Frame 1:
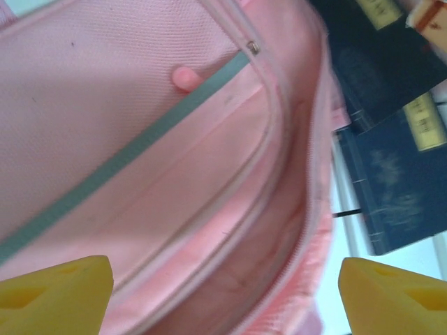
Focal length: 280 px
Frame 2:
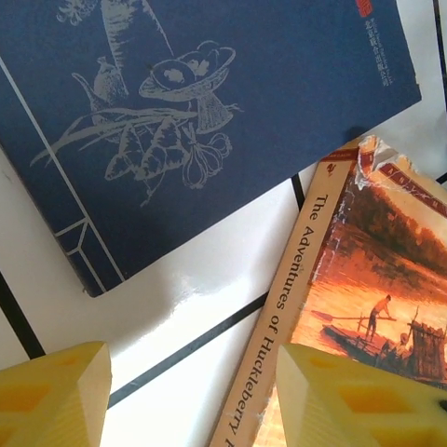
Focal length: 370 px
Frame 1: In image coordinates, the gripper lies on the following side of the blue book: left.
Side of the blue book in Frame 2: left.
